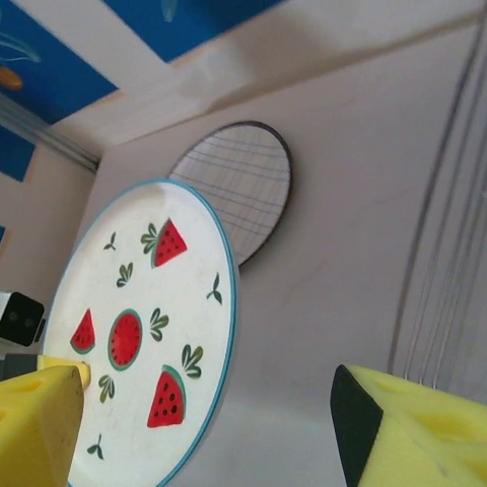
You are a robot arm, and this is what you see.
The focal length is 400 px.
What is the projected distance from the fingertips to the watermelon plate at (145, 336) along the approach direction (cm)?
I'd say 13.4 cm.
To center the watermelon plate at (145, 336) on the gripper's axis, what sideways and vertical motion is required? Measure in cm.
Move the gripper 4.0 cm left and 9.7 cm down.
